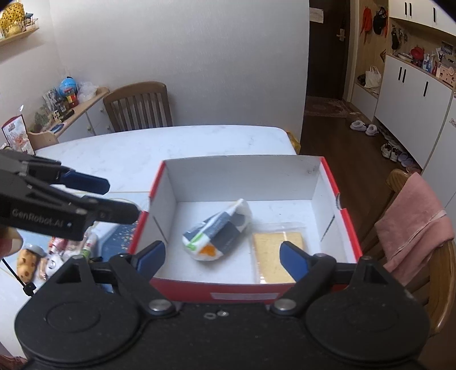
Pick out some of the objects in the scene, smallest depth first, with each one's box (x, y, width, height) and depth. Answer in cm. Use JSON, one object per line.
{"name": "crumpled plastic package", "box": [182, 199, 70, 62], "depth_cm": 30.6}
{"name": "yellow sponge in packaging", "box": [253, 232, 52, 51], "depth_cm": 32.2}
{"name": "red and white box", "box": [129, 155, 233, 148], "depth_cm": 38.9}
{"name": "white cabinet", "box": [58, 113, 37, 30], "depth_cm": 95.1}
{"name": "blue globe", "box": [59, 77, 18, 19], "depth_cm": 99.7}
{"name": "white cabinet", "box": [87, 100, 28, 35], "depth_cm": 109.9}
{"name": "wooden chair", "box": [103, 81, 69, 51], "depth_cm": 122.7}
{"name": "shoe", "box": [390, 147, 8, 16], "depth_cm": 159.2}
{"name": "shoe", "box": [381, 143, 11, 16], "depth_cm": 165.4}
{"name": "white tote bag", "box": [365, 66, 17, 23], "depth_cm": 184.8}
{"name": "shoe", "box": [365, 124, 13, 12], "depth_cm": 190.5}
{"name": "dark door", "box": [306, 0, 44, 99], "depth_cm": 199.0}
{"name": "shoe", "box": [350, 120, 17, 11], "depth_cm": 200.0}

